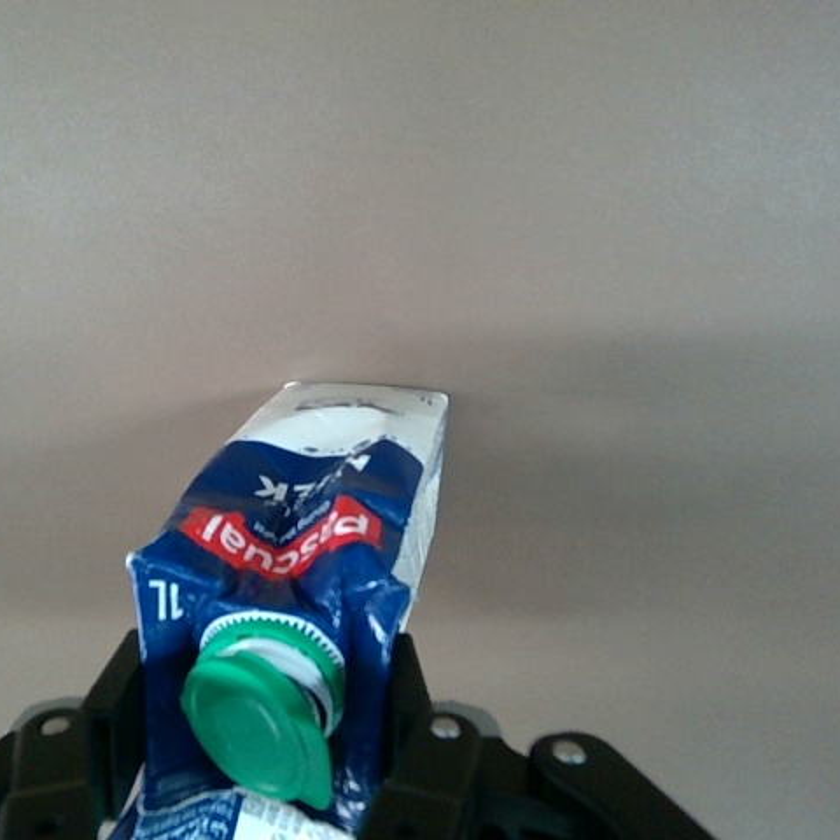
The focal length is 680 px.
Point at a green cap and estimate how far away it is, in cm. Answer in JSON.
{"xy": [263, 692], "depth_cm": 12.4}
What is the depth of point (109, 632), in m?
0.348
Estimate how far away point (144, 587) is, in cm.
13.9
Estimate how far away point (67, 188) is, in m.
0.294
